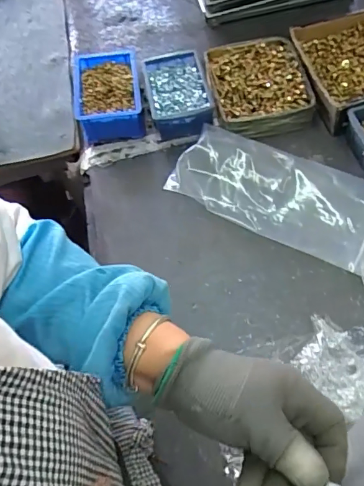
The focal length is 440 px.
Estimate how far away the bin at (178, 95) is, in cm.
70.5
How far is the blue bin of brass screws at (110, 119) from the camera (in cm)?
70.4
